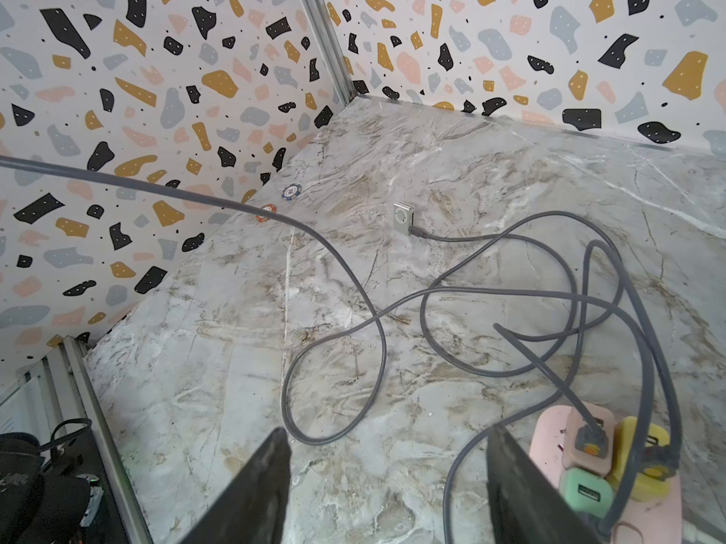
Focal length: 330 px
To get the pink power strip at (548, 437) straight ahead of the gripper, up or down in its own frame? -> You'd move down.
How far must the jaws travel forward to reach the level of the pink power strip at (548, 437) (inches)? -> Still 4.7 in.
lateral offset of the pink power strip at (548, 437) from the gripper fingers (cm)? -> My estimate is 13.0 cm to the right.
